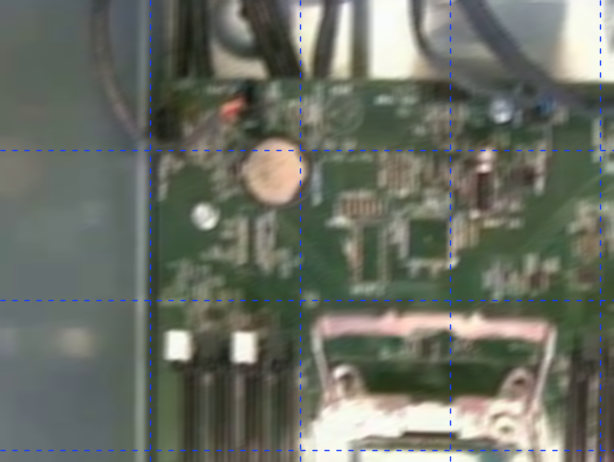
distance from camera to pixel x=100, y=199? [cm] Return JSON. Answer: {"answer_cm": 22.7}
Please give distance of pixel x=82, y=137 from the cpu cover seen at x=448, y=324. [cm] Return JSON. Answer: {"answer_cm": 12.2}
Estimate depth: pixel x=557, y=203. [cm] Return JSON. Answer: {"answer_cm": 24.3}
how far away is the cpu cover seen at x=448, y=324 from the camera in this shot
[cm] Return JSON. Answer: {"answer_cm": 24.7}
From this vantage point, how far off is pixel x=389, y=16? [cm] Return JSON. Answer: {"answer_cm": 26.4}
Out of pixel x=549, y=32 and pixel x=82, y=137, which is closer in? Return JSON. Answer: {"answer": "pixel x=82, y=137"}
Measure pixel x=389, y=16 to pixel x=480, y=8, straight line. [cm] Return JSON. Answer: {"answer_cm": 8.1}
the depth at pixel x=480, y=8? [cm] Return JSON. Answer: {"answer_cm": 18.6}
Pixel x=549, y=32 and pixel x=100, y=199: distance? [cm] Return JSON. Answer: {"answer_cm": 15.2}
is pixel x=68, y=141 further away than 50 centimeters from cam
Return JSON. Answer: {"answer": false}
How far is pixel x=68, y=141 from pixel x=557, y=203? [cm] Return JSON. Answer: {"answer_cm": 14.5}
